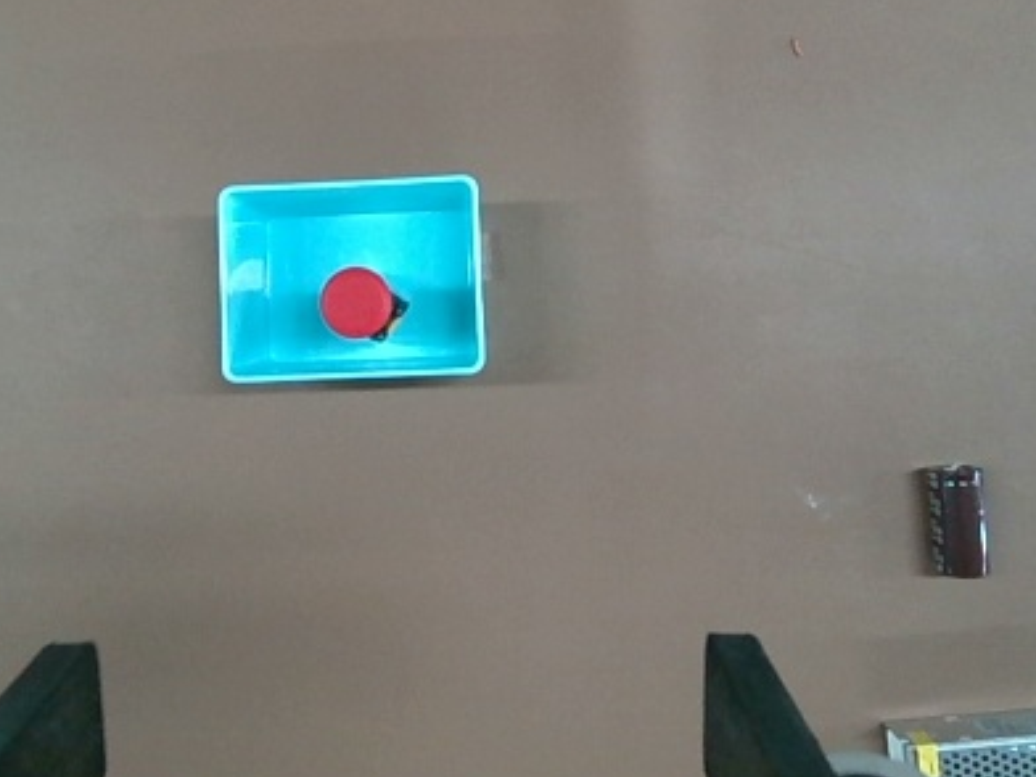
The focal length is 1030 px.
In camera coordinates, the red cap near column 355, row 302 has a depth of 21.5 inches.
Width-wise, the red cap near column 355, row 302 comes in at 1.6 inches.
